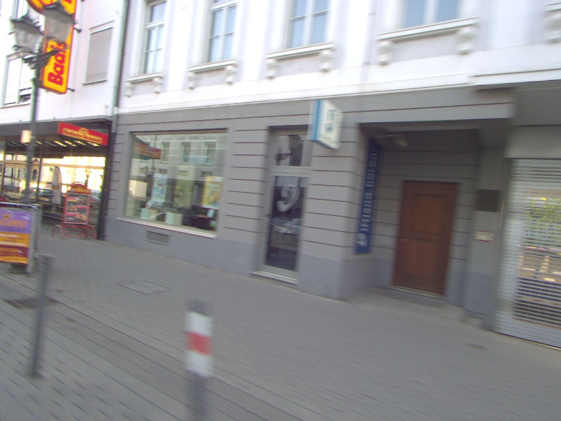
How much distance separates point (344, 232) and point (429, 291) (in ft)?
9.02

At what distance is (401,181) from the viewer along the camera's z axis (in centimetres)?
806

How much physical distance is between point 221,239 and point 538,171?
6.74 meters

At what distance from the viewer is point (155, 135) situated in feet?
33.0

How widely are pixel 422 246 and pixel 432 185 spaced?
1.35 m

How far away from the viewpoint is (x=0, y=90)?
1621 centimetres

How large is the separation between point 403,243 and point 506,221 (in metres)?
2.13

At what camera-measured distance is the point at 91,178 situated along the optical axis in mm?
17824

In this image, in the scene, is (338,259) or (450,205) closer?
(338,259)

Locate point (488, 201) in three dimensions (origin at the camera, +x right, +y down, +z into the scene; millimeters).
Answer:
(4216, -165, 6920)

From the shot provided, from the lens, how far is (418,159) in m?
7.86

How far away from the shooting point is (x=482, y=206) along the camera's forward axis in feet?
22.8

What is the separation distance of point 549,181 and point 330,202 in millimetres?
4156

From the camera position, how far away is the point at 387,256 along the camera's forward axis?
8099mm

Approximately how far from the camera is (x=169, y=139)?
10.7 metres

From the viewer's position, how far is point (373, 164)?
25.0 ft

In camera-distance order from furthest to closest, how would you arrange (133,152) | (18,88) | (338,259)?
(18,88)
(133,152)
(338,259)

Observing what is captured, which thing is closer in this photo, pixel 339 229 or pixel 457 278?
pixel 339 229

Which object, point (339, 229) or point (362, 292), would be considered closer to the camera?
point (339, 229)

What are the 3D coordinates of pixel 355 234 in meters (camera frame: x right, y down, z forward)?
(1.53, 0.47, 7.01)

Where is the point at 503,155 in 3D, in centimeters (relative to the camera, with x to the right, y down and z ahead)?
(447, -105, 688)

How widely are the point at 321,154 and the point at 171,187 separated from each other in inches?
278

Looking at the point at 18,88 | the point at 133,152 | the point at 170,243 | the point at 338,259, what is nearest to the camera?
the point at 338,259
